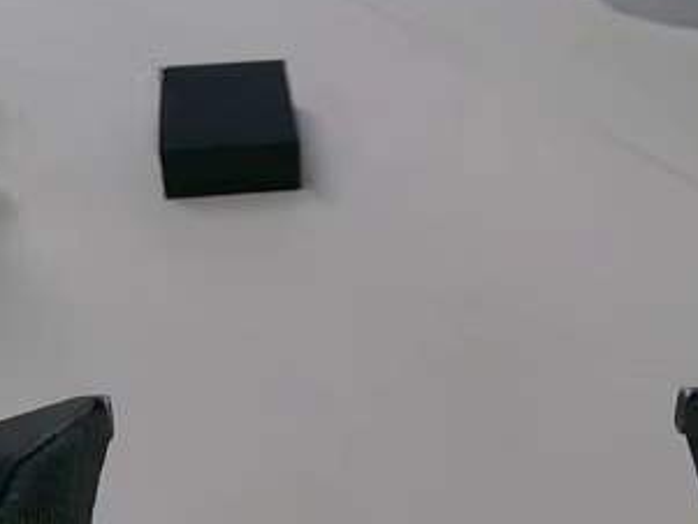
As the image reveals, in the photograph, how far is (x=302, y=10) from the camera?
1.372 feet

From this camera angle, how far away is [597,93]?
36.2cm

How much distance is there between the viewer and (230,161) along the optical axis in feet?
0.96

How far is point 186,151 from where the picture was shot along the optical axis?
0.29 metres

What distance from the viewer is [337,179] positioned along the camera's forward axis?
31.3 cm

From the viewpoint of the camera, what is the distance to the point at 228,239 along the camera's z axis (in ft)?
0.93

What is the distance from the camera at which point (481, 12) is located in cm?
41.8

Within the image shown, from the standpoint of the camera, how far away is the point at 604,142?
1.094ft

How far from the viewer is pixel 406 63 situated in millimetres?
379
